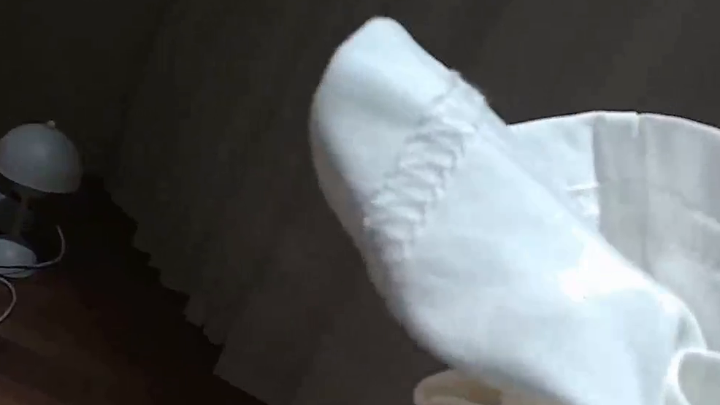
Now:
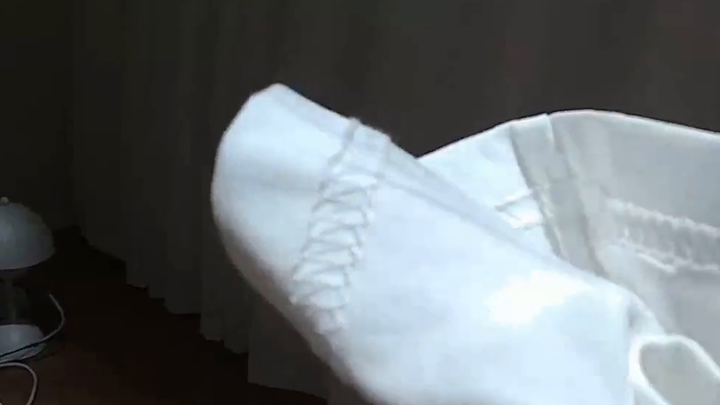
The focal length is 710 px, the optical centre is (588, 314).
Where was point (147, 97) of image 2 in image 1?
[217, 81]
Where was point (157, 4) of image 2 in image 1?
[259, 1]
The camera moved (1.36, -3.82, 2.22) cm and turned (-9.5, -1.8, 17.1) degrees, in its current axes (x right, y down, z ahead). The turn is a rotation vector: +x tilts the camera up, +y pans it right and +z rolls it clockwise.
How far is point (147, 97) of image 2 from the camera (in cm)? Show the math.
In image 1: (217, 81)
Lens distortion: too large to triangulate
Depth ≈ 144.3 cm
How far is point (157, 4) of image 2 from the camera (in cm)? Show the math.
In image 1: (259, 1)
Lens distortion: too large to triangulate
Depth ≈ 135.8 cm
